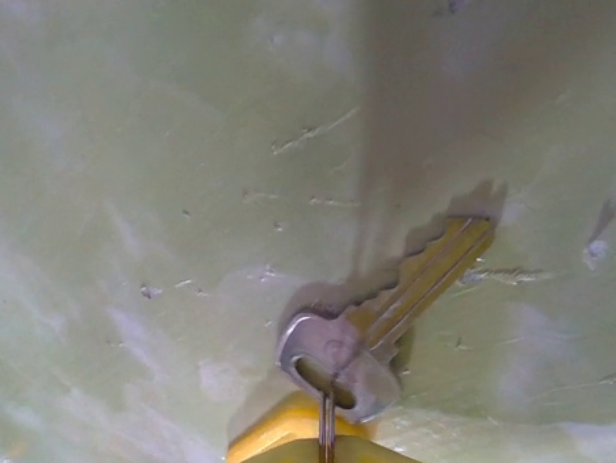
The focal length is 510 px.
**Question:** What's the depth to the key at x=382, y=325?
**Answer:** 0.089 m

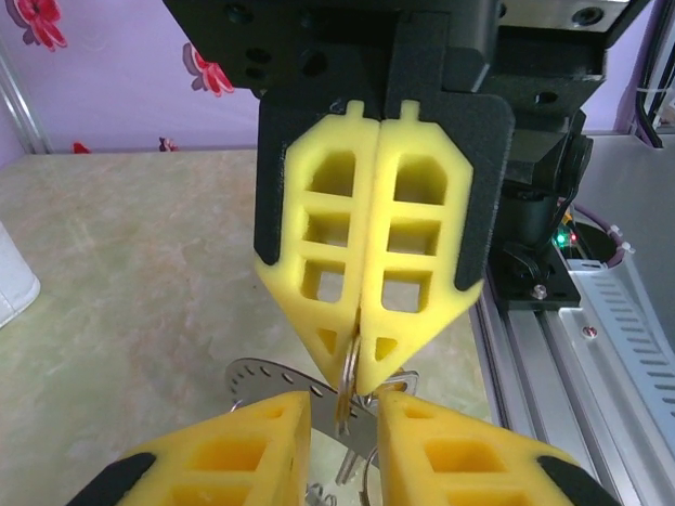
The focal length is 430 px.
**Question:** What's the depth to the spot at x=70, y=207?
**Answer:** 0.568 m

